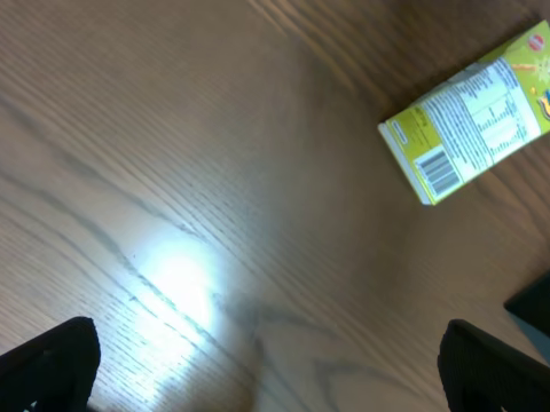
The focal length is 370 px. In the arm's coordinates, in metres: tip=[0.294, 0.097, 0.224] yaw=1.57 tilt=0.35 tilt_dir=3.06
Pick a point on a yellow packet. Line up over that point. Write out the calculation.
Yellow packet: at (513, 95)
Where the gripper would land: (256, 215)
Gap right in the image ≈ 0.200 m
Gap up in the image ≈ 0.100 m
Image right, in the arm's axes = (cos(yaw), sin(yaw)) = (cos(1.57), sin(1.57)) = (0.001, 1.000)
Image up, in the arm's axes = (-sin(yaw), cos(yaw)) = (-1.000, 0.001)
Move = gap right * image right + gap up * image up = 0.200 * (0.001, 1.000) + 0.100 * (-1.000, 0.001) = (-0.100, 0.200) m
Goal = tip + move = (0.294, 0.097) + (-0.100, 0.200) = (0.194, 0.297) m
Distance to move = sqrt((-0.100)^2 + 0.200^2) = 0.224 m
Lined up before the move (within 0.02 m)? 0.224 >= 0.02, so no
